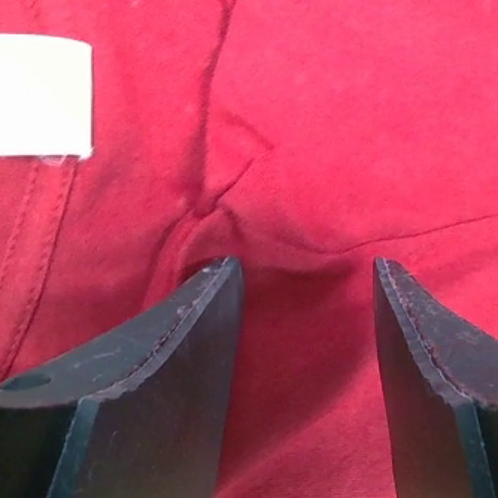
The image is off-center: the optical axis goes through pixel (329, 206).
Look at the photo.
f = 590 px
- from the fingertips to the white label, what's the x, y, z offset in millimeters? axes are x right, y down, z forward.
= (-65, -47, -9)
